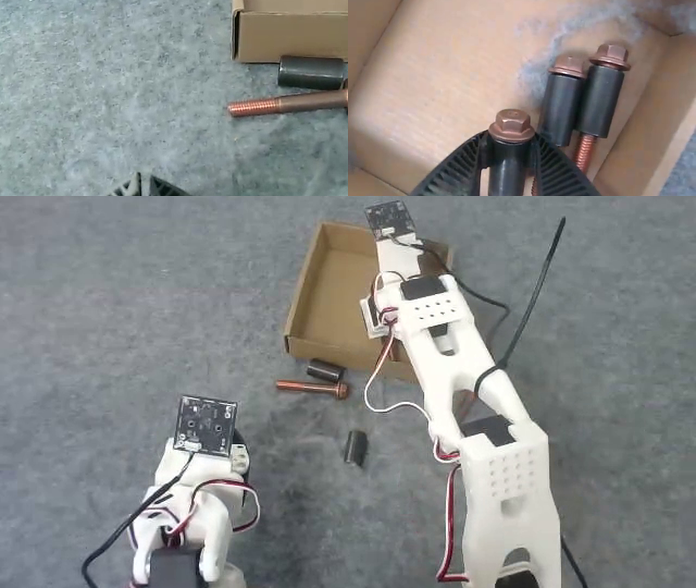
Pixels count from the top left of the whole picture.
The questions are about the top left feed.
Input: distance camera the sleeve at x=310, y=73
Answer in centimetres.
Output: About 20.5 centimetres.
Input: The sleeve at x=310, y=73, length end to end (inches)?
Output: About 1.4 inches.
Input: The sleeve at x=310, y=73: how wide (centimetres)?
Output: About 1.8 centimetres.
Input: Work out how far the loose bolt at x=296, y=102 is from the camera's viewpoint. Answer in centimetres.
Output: About 20.1 centimetres.
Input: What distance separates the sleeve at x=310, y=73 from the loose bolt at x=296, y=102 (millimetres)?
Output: About 20 millimetres.
